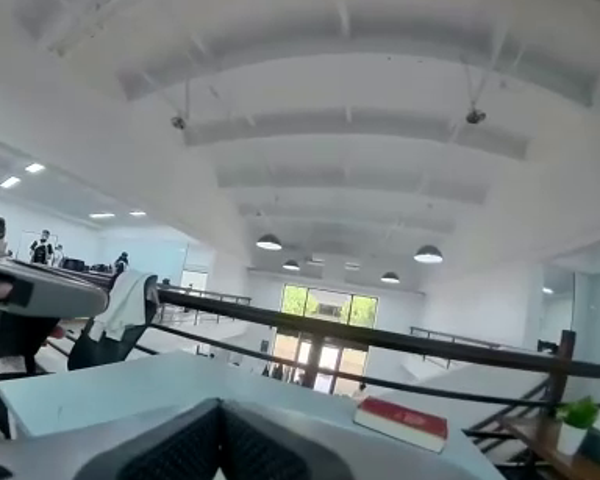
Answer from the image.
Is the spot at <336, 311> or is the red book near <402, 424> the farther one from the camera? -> The spot at <336, 311>.
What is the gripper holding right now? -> Nothing.
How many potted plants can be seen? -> There is one potted plant.
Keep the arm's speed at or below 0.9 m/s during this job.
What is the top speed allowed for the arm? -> The arm may move at up to 0.9 m/s.
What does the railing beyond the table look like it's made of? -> The railing looks like it is made of dark metal.
